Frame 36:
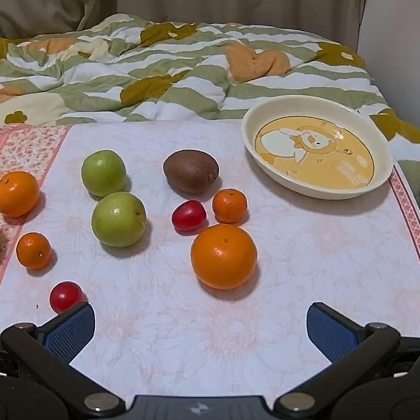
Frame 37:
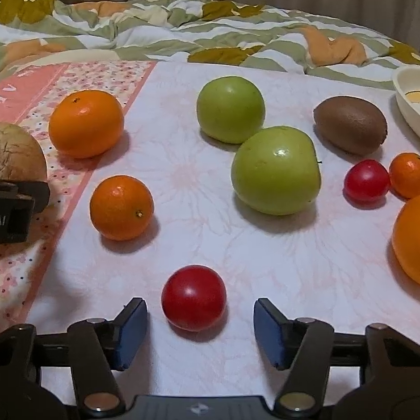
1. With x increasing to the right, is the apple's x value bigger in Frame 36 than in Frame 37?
no
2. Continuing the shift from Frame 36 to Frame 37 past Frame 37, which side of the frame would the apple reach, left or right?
right
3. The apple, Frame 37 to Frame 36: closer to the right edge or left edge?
left edge
